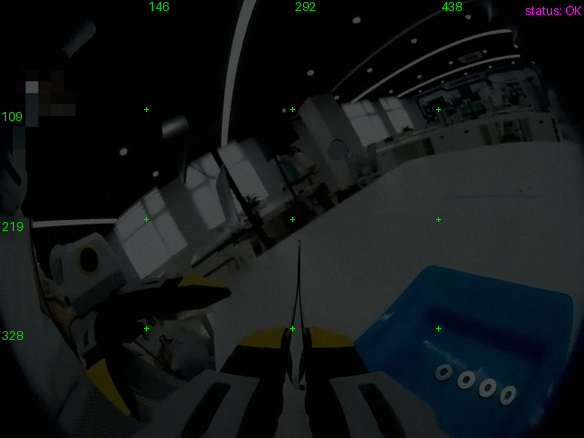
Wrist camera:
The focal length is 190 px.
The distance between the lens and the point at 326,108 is 3.45 metres.
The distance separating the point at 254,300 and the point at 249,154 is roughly 4.33 metres.
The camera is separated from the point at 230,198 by 0.71 metres.
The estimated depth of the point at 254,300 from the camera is 0.39 metres.
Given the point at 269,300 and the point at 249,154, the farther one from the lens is the point at 249,154.
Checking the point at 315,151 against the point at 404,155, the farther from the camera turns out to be the point at 315,151.
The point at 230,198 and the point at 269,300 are 0.48 metres apart.
